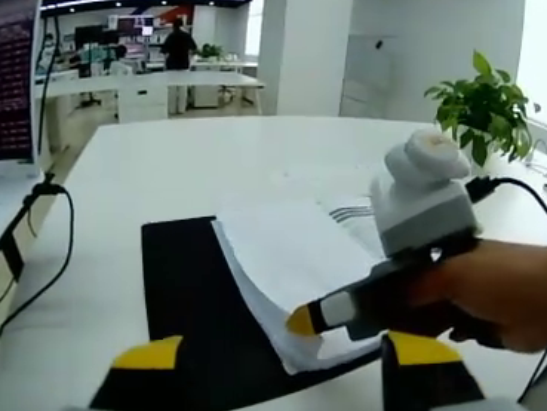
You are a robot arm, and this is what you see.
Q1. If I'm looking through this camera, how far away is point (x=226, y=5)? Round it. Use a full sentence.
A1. The estimated depth of point (x=226, y=5) from the camera is 570 cm.

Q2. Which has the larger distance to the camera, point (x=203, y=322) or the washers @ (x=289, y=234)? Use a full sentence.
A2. I can't spot any washers.

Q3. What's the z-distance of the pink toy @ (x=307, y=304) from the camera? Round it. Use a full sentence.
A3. I can't find the pink toy in this picture.

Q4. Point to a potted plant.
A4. (x=486, y=104)

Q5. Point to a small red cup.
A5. This image doesn't seem to have a small red cup in it.

